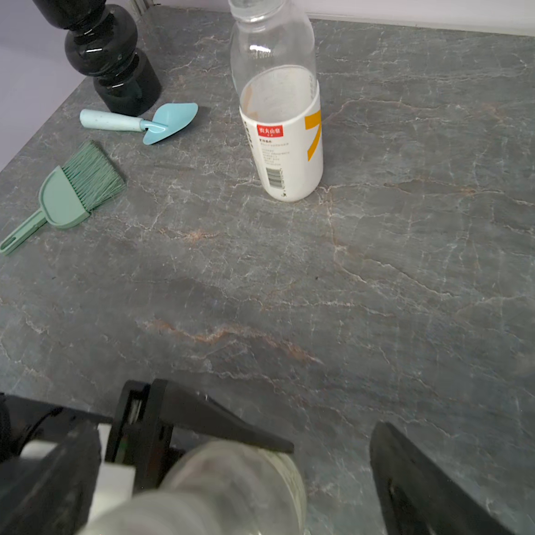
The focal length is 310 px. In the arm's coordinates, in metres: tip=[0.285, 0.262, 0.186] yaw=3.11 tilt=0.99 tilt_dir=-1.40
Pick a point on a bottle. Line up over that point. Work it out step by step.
Bottle: at (272, 37)
Where the gripper would land: (297, 446)
Offset right in the picture ≈ 0.021 m, after correcting for the viewing angle (in raw pixels, the point is left of the landing spot)
Offset up in the picture ≈ 0.225 m
Picture right, in the arm's axes = (cos(yaw), sin(yaw)) = (cos(3.11), sin(3.11)) = (-1.000, 0.032)
Picture up, in the arm's axes = (-sin(yaw), cos(yaw)) = (-0.032, -1.000)
Move = offset right · picture right + offset up · picture up = 0.021 · (-1.000, 0.032) + 0.225 · (-0.032, -1.000) = (-0.028, -0.224) m
Target = tip + move = (0.285, 0.262) + (-0.028, -0.224) = (0.257, 0.038) m
Length of the move = √((-0.028)² + (-0.224)²) = 0.226 m
Lined up already (within 0.02 m)? 0.226 ≥ 0.02, so no
